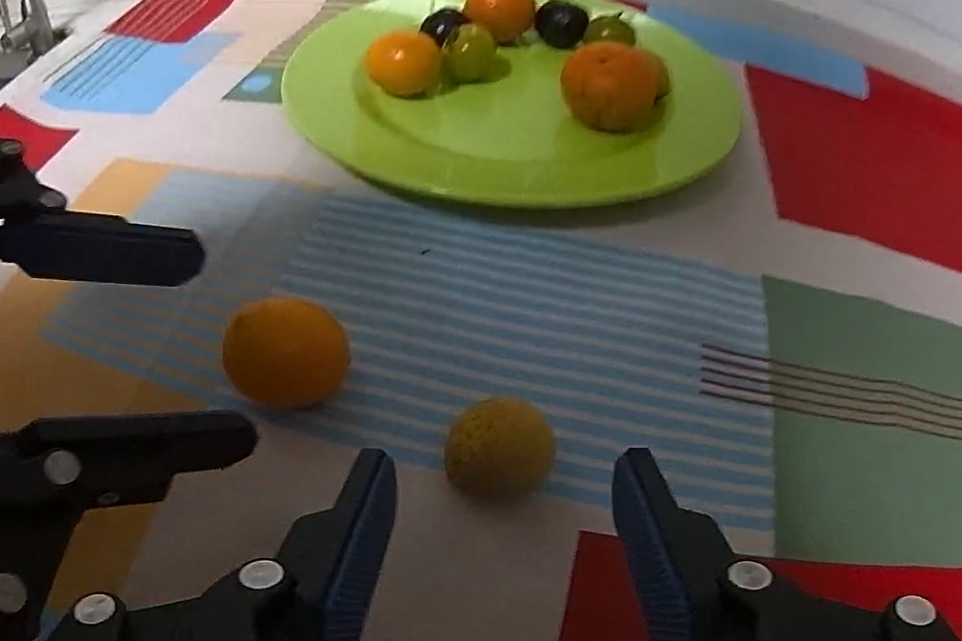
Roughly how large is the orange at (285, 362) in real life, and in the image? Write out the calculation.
True size ≈ 3.0 cm
Opposite edges: (285, 296), (285, 408)
Size in the image = 408 − 296 = 112 px
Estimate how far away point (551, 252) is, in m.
0.207
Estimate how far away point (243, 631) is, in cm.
6.1
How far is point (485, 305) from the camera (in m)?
0.189
